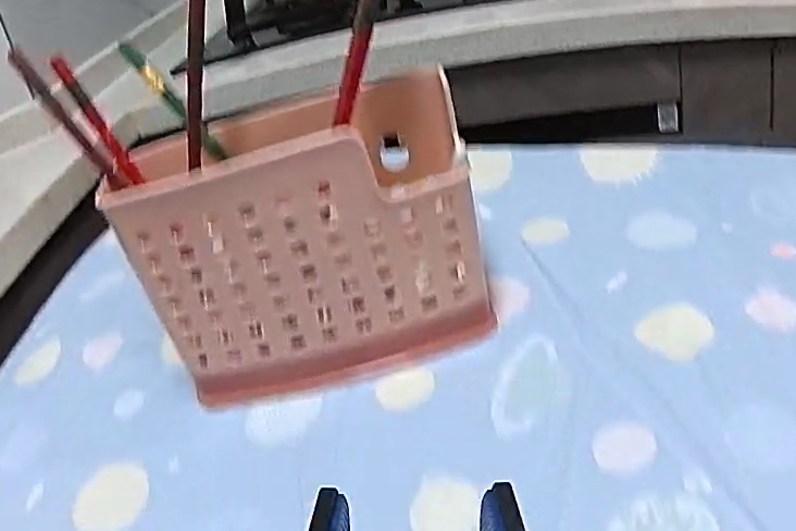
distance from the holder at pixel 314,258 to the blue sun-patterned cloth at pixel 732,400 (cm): 22.4
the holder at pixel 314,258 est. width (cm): 17.8
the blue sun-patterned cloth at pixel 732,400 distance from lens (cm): 31.3
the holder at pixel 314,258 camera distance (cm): 33.6
